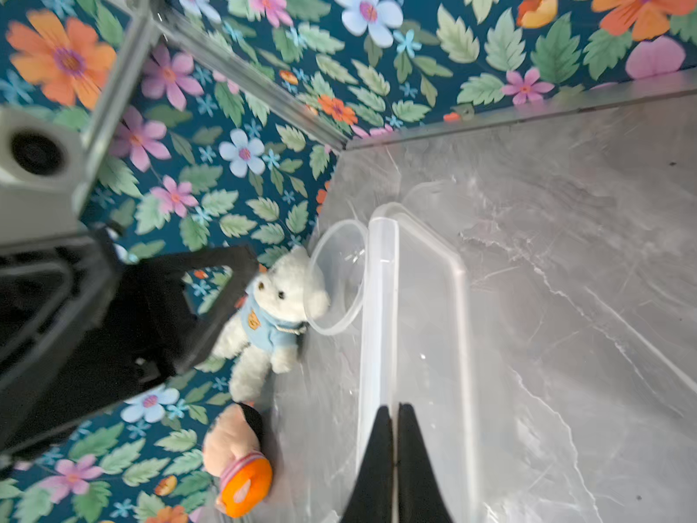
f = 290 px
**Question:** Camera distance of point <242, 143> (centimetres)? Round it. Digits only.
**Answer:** 65

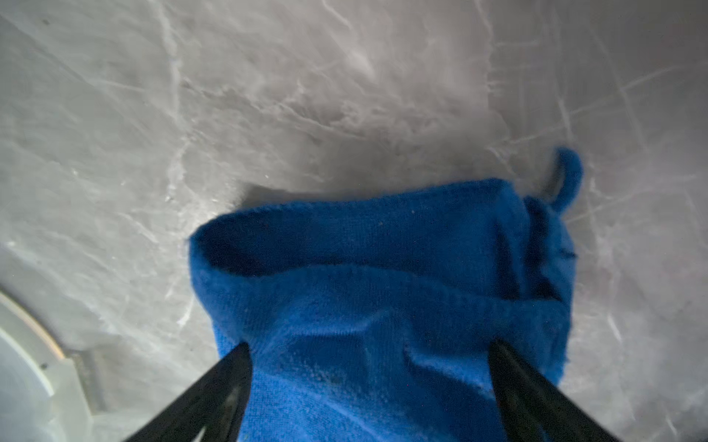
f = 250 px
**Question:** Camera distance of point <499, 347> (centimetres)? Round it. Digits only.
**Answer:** 9

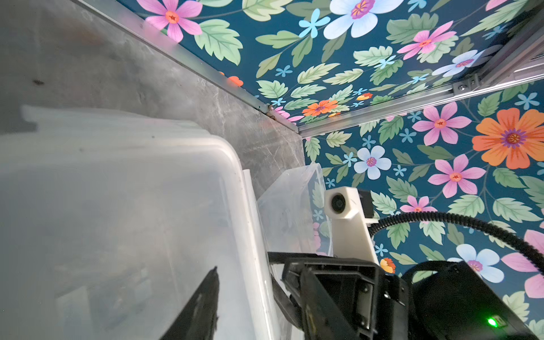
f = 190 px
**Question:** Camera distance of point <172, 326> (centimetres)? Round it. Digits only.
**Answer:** 6

